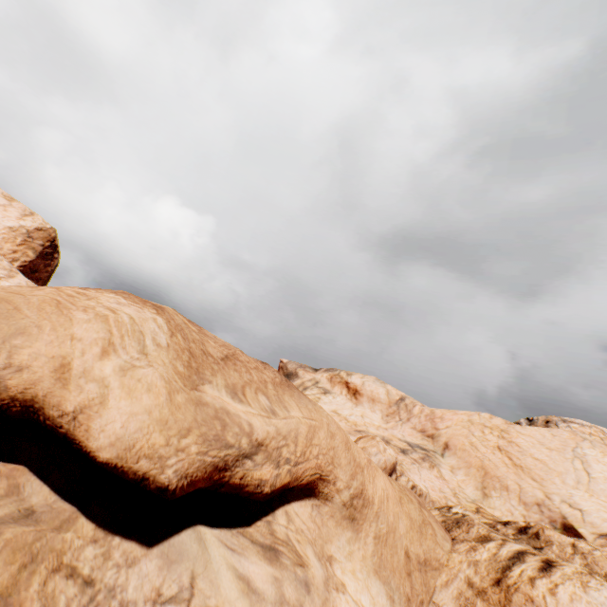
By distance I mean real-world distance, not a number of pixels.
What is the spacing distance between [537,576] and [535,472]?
14601 mm

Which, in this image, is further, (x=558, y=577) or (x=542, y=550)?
(x=542, y=550)

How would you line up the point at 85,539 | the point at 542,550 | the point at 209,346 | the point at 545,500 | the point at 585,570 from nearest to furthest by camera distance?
the point at 85,539 < the point at 209,346 < the point at 585,570 < the point at 542,550 < the point at 545,500

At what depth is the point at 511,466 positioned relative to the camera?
19.5 meters

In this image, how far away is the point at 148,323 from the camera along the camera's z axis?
5.97m

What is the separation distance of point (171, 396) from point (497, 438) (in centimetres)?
2483

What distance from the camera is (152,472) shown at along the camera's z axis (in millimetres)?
4445

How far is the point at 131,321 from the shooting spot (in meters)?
5.68

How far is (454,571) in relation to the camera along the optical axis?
8.30 meters

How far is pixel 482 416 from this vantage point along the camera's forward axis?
25.4 metres

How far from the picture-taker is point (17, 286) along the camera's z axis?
208 inches

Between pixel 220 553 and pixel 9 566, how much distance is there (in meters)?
2.98

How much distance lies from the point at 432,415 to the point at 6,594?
28.9 meters

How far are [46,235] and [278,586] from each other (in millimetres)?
75024

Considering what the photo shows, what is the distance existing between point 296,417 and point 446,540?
261 inches

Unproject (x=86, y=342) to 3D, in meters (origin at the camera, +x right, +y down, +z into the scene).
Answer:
(-3.50, 0.63, 4.89)

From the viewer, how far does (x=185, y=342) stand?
6.52 metres

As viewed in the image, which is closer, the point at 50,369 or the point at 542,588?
the point at 50,369

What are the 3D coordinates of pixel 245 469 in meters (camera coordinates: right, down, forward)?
(-1.05, 2.99, 5.46)

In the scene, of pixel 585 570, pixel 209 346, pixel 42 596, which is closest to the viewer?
pixel 42 596

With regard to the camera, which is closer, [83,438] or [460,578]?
[83,438]

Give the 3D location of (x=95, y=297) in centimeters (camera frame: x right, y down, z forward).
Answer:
(-398, -12, 580)

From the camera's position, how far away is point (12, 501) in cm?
414
